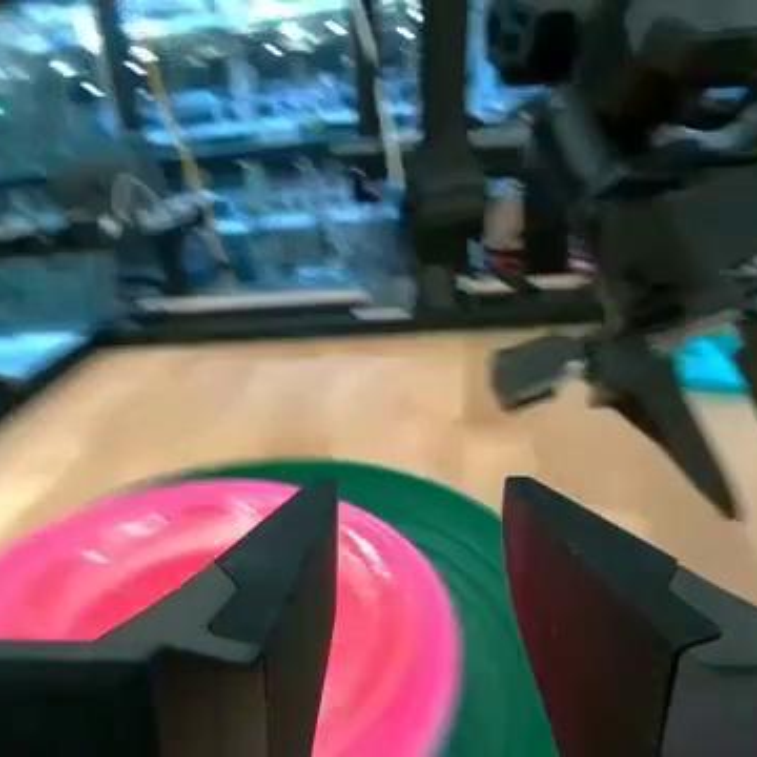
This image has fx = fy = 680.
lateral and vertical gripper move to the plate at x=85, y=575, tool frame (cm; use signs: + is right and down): -11.8, 10.8
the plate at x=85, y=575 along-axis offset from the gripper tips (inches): 5.2
